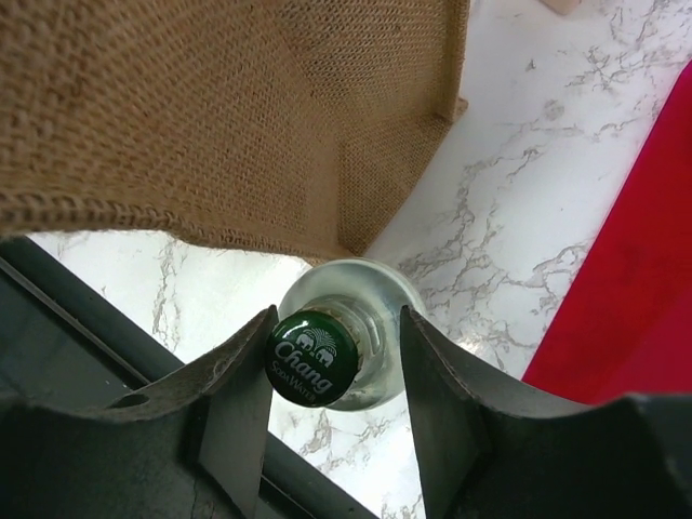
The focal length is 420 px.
<question>How far does the point at (383, 406) lie from the point of view of this shot? A rough figure will do. Don't use digits.</question>
<answer>Twenty-eight centimetres.</answer>
<question>How far does the point at (517, 335) lie from the point of view of this shot? A rough figure will do. Don't use digits.</question>
<answer>Twenty-six centimetres.</answer>
<question>How far does the point at (461, 125) lie from the point of view of this shot? A rough figure will do. Don't use digits.</question>
<answer>Twenty-eight centimetres.</answer>
<question>How far does the point at (486, 478) lie from the point of view of this shot? A rough figure will do. Don't use digits.</question>
<answer>Six centimetres.</answer>
<question>How far does the point at (375, 454) lie from the point of view of this shot? A rough figure will do. Don't use digits.</question>
<answer>Twenty-eight centimetres.</answer>
<question>How far does the point at (135, 327) lie from the point of view of this shot? A rough figure will do. Don't use digits.</question>
<answer>Thirty-two centimetres.</answer>
<question>please estimate depth for the point at (551, 226)
A rough figure will do. Don't use digits.</question>
<answer>Twenty-six centimetres.</answer>
<question>What's the straight distance from the point at (551, 226) over to the point at (383, 406)? A rough figure will do. Don't use digits.</question>
<answer>Sixteen centimetres.</answer>
